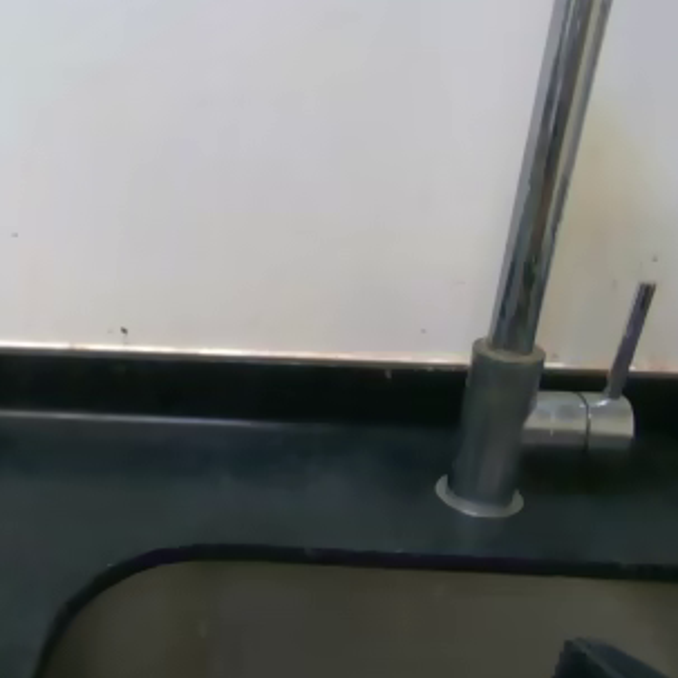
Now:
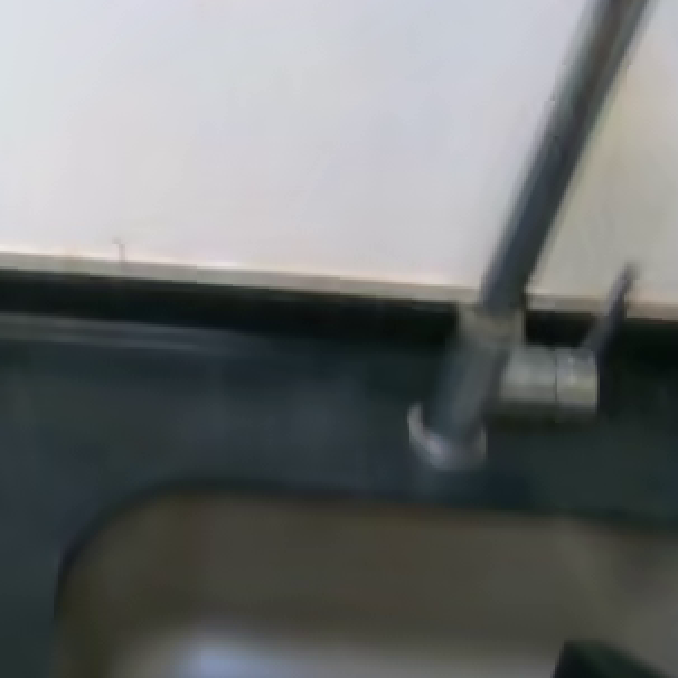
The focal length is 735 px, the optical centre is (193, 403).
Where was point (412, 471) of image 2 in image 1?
[446, 534]
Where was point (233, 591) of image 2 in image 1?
[252, 663]
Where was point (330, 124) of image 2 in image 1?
[323, 193]
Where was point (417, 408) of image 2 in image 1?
[443, 480]
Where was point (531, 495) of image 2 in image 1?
[583, 552]
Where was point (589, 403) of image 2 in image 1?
[628, 445]
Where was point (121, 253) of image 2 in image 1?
[124, 344]
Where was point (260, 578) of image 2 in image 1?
[283, 650]
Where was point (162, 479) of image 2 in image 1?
[166, 543]
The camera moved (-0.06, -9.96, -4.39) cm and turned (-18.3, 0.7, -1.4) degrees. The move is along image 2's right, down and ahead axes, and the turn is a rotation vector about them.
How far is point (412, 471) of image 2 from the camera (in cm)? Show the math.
Match in image 1: (446, 534)
Lens distortion: small
With the camera's turn undone = (446, 534) rotated by (18.3, -0.7, 1.4) degrees = (434, 303)
Shift in y = 303 − 471 = -168 px
Pixels from centre = 303 − 403 = -100 px
Depth = (focal length × move down − pixels from centre × move ahead) / shift = (735 × (-9.96) − (-100) × (-4.39)) / (-168) = (-7320.6 − 439) / (-168) = -7759.6 / (-168) = 46.2 cm
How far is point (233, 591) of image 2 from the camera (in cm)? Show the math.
Match in image 1: (252, 663)
Lens distortion: small
With the camera's turn undone = (252, 663) rotated by (18.3, -0.7, 1.4) degrees = (237, 419)
Shift in y = 419 − 591 = -172 px
Pixels from centre = 419 − 403 = 16 px
Depth = (focal length × move down − pixels from centre × move ahead) / shift = (735 × (-9.96) − 16 × (-4.39)) / (-172) = (-7320.6 − (-70.24)) / (-172) = -7250.36 / (-172) = 42.2 cm
